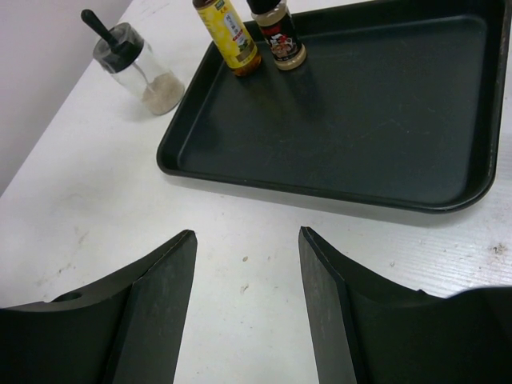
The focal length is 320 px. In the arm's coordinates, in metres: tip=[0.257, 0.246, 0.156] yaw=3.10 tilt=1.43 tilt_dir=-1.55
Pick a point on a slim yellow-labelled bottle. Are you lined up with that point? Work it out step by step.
Slim yellow-labelled bottle: pixel (228, 36)
Where the gripper would land, going straight down: (324, 296)
Error right in the picture ≈ -0.058 m
Error up in the picture ≈ 0.287 m
Picture right, in the arm's axes = (cos(yaw), sin(yaw)) = (cos(3.10), sin(3.10)) = (-0.999, 0.042)
Picture up, in the arm's axes = (-sin(yaw), cos(yaw)) = (-0.042, -0.999)
Move = error right · picture right + error up · picture up = -0.058 · (-0.999, 0.042) + 0.287 · (-0.042, -0.999) = (0.046, -0.289) m
New position = tip + move = (0.257, 0.246) + (0.046, -0.289) = (0.303, -0.043) m
Distance to move = √(0.046² + (-0.289)²) = 0.293 m
Lined up (within 0.02 m)? 0.293 ≥ 0.02, so no
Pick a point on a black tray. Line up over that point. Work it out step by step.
Black tray: pixel (328, 128)
Where the gripper would land, going straight down: (324, 296)
Error right in the picture ≈ 0.026 m
Error up in the picture ≈ 0.164 m
Picture right, in the arm's axes = (cos(yaw), sin(yaw)) = (cos(3.10), sin(3.10)) = (-0.999, 0.042)
Picture up, in the arm's axes = (-sin(yaw), cos(yaw)) = (-0.042, -0.999)
Move = error right · picture right + error up · picture up = 0.026 · (-0.999, 0.042) + 0.164 · (-0.042, -0.999) = (-0.033, -0.163) m
New position = tip + move = (0.257, 0.246) + (-0.033, -0.163) = (0.224, 0.083) m
Distance to move = √((-0.033)² + (-0.163)²) = 0.166 m
Lined up before the move (within 0.02 m)? 0.166 ≥ 0.02, so no
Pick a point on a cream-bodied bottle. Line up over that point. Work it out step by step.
Cream-bodied bottle: pixel (131, 67)
Where the gripper would land, going straight down: (324, 296)
Error right in the picture ≈ -0.184 m
Error up in the picture ≈ 0.278 m
Picture right, in the arm's axes = (cos(yaw), sin(yaw)) = (cos(3.10), sin(3.10)) = (-0.999, 0.042)
Picture up, in the arm's axes = (-sin(yaw), cos(yaw)) = (-0.042, -0.999)
Move = error right · picture right + error up · picture up = -0.184 · (-0.999, 0.042) + 0.278 · (-0.042, -0.999) = (0.172, -0.285) m
New position = tip + move = (0.257, 0.246) + (0.172, -0.285) = (0.429, -0.039) m
Distance to move = √(0.172² + (-0.285)²) = 0.333 m
Lined up before the move (within 0.02 m)? 0.333 ≥ 0.02, so no
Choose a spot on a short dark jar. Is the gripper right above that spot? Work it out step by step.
Short dark jar: pixel (280, 40)
Where the gripper would land, going straight down: (324, 296)
Error right in the picture ≈ -0.001 m
Error up in the picture ≈ 0.267 m
Picture right, in the arm's axes = (cos(yaw), sin(yaw)) = (cos(3.10), sin(3.10)) = (-0.999, 0.042)
Picture up, in the arm's axes = (-sin(yaw), cos(yaw)) = (-0.042, -0.999)
Move = error right · picture right + error up · picture up = -0.001 · (-0.999, 0.042) + 0.267 · (-0.042, -0.999) = (-0.010, -0.267) m
New position = tip + move = (0.257, 0.246) + (-0.010, -0.267) = (0.247, -0.021) m
Distance to move = √((-0.010)² + (-0.267)²) = 0.267 m
Lined up (within 0.02 m)? 0.267 ≥ 0.02, so no
